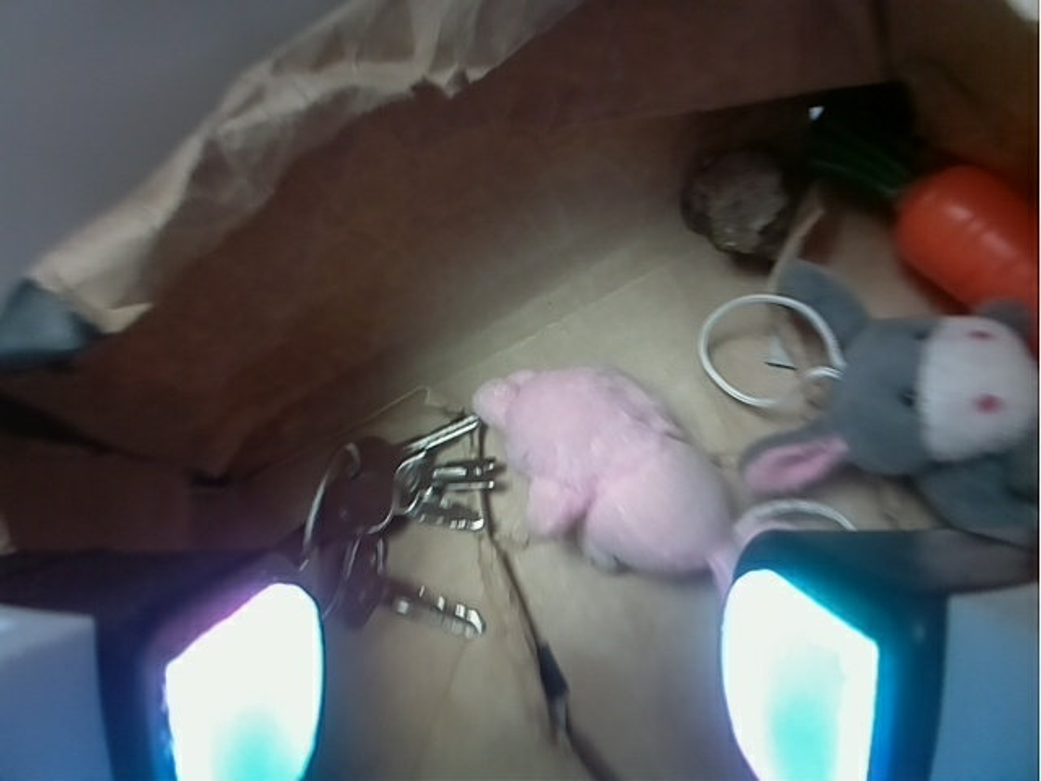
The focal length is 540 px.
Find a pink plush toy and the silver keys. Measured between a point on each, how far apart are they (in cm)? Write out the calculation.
Pink plush toy: pixel (610, 472), depth ≈ 13.0 cm
Silver keys: pixel (399, 506), depth ≈ 17.1 cm
Difference across the image ≈ 6.1 cm
Depth difference = 17.1 − 13.0 = 4.1 cm
Total distance = √(difference across the image² + depth difference²) = √(6.1² + 4.1²) = 7.3 cm
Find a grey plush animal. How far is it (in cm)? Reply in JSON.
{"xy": [936, 399], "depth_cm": 10.4}
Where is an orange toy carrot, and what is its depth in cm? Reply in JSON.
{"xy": [976, 236], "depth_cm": 11.8}
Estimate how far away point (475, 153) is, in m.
0.155
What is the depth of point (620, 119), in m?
0.150
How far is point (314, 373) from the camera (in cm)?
18.8
